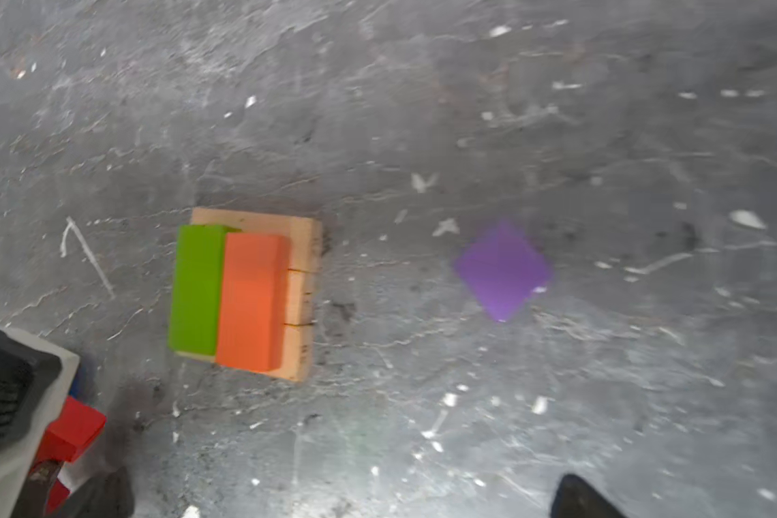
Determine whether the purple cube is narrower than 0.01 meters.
no
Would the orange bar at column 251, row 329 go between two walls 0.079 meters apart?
yes
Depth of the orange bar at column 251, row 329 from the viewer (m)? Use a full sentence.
The photo places the orange bar at column 251, row 329 at a depth of 0.21 meters.
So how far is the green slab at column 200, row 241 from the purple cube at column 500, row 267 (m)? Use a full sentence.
The distance separating the green slab at column 200, row 241 and the purple cube at column 500, row 267 is roughly 0.14 meters.
